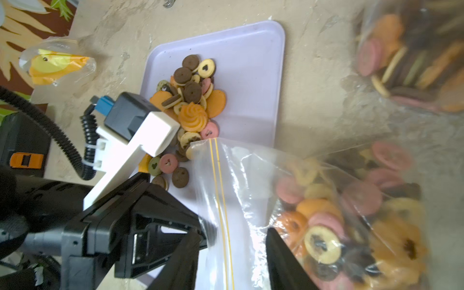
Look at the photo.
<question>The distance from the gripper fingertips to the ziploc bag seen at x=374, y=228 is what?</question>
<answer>11.3cm</answer>
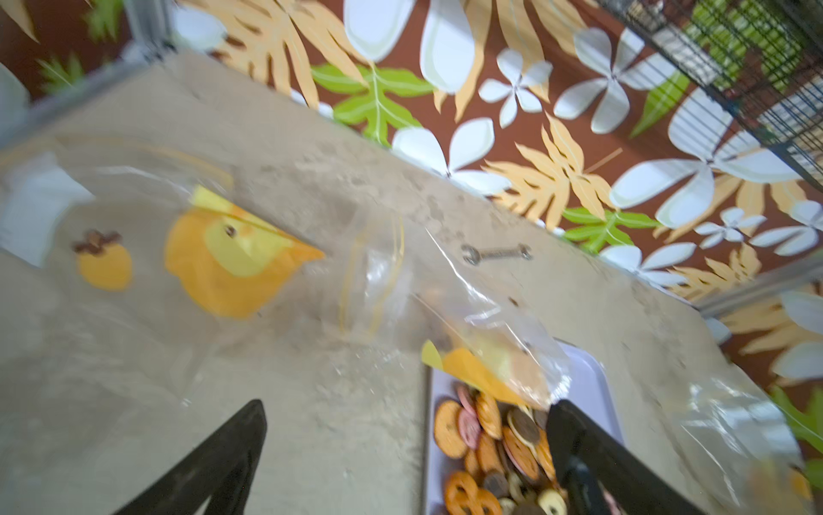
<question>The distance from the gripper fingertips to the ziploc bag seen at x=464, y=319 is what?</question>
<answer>14.7cm</answer>
